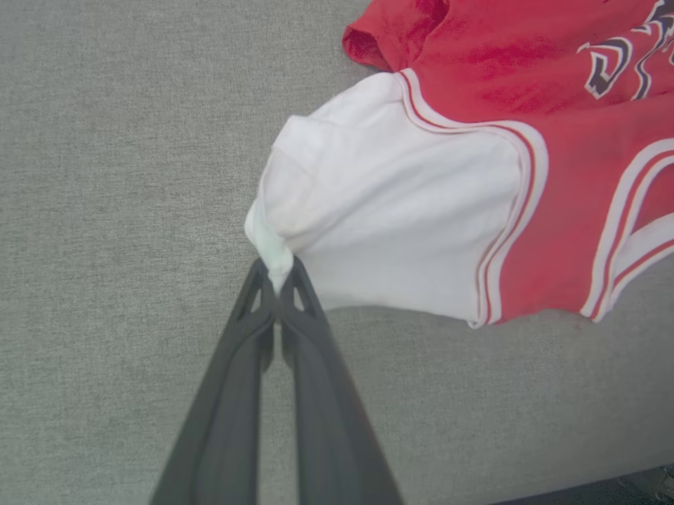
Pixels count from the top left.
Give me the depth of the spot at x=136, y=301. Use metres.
~0.166 m.
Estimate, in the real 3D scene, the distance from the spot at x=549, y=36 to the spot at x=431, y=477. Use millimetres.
~249 mm.
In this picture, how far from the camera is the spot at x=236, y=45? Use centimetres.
~20.3 cm.
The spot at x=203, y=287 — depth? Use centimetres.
~17.3 cm.
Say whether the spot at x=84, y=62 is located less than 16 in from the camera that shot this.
Yes.
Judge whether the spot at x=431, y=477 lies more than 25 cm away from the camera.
No.
